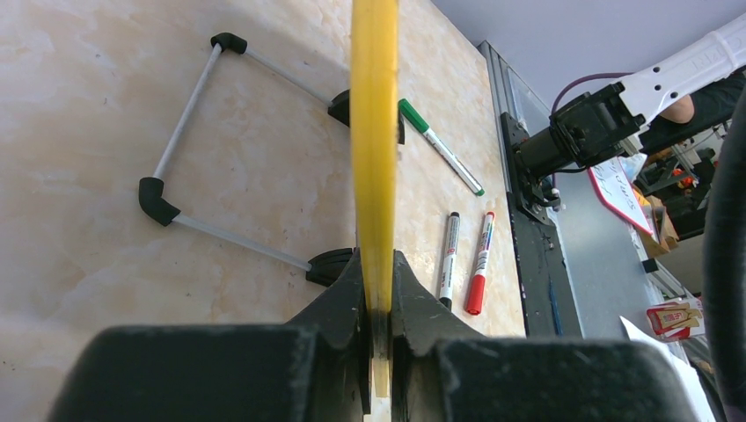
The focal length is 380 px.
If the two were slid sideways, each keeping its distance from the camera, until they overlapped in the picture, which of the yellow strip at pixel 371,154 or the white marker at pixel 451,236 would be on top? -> The yellow strip.
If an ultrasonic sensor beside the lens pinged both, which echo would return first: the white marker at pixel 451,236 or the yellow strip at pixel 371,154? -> The yellow strip.
